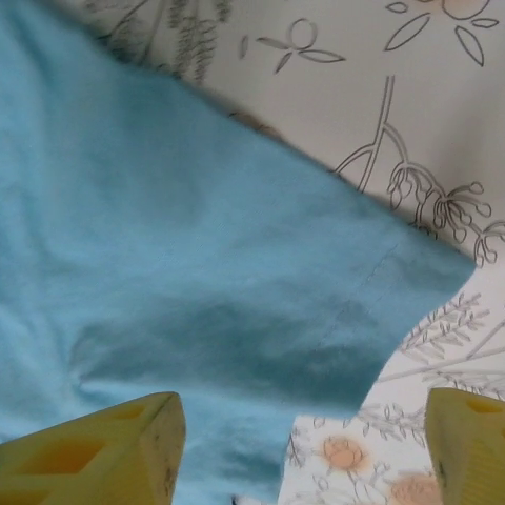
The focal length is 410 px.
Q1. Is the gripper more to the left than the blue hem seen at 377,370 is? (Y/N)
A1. Y

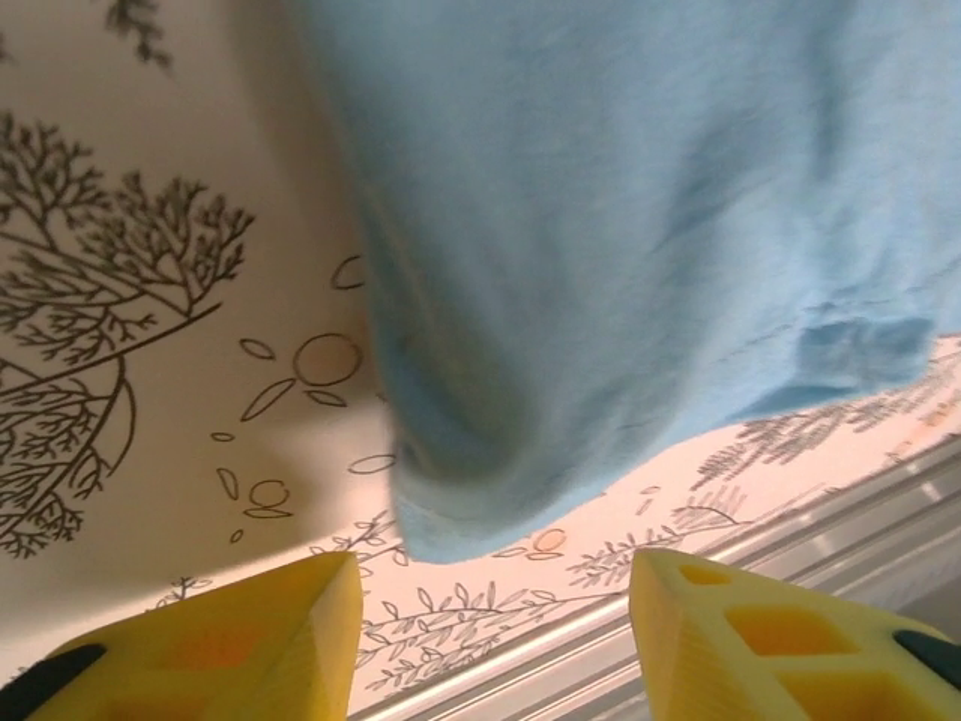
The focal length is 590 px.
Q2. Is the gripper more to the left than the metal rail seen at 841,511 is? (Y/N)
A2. Y

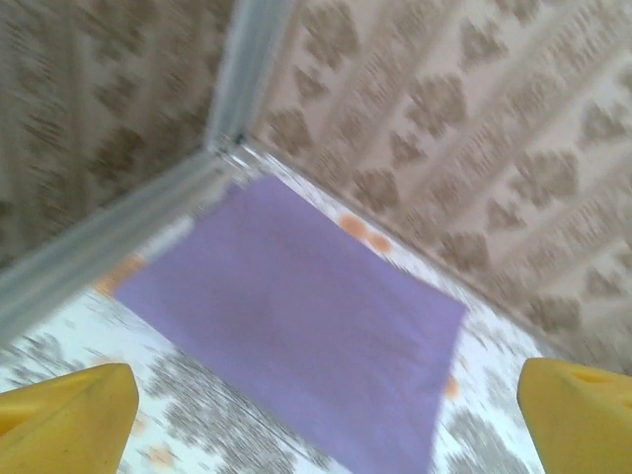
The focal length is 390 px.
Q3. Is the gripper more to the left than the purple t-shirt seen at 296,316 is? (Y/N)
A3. N

